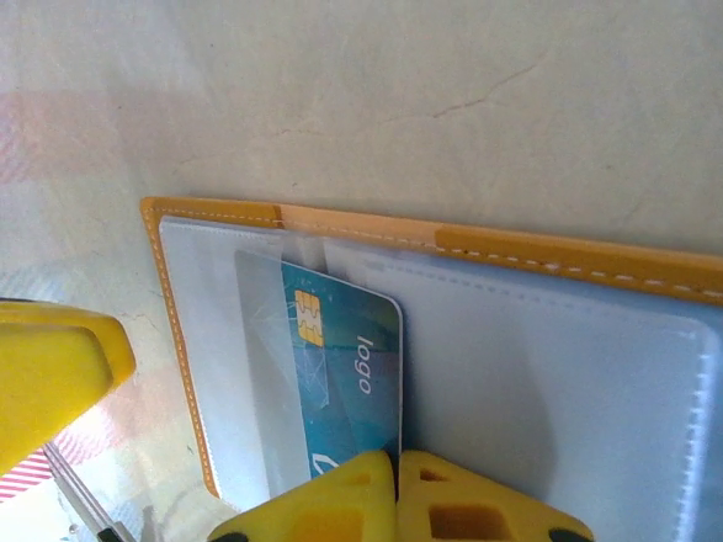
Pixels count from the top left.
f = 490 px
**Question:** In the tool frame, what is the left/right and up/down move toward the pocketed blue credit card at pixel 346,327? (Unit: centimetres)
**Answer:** left: 1.0 and up: 2.6

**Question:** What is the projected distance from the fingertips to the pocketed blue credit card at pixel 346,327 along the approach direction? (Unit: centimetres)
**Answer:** 1.4

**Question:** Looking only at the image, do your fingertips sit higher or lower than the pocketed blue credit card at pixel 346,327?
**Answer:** lower

